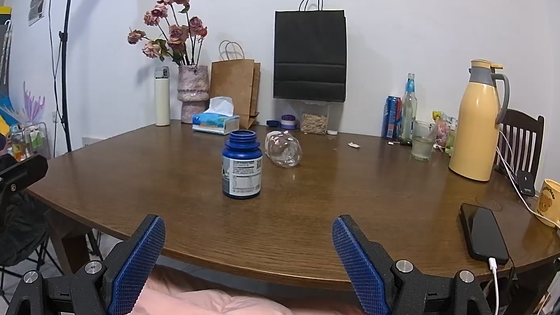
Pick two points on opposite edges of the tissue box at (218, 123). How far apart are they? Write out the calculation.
Real span ≈ 16.2 cm
Opposite edges: (192, 121), (239, 125)
Apparent span = √((239 - 192)² + (125 - 121)²) = 47 px
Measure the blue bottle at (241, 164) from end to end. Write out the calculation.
Real span ≈ 10.6 cm
Opposite edges: (241, 198), (242, 130)
Apparent span = √((242 - 241)² + (198 - 130)²) = 68 px
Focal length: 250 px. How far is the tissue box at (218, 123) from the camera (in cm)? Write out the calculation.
Distance = focal length × real span / apparent span = 250 × 16.2 / 47 = 86.2 cm
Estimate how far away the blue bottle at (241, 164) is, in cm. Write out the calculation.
Distance = focal length × real span / apparent span = 250 × 10.6 / 68 = 39.0 cm
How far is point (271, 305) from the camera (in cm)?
25.0
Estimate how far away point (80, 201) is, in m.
0.327
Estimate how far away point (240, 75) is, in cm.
91.3
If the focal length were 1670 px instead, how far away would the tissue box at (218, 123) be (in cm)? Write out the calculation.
Distance = focal length × real span / apparent span = 1670 × 16.2 / 47 = 575.6 cm
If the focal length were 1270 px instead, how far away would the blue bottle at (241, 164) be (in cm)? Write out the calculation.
Distance = focal length × real span / apparent span = 1270 × 10.6 / 68 = 198.0 cm
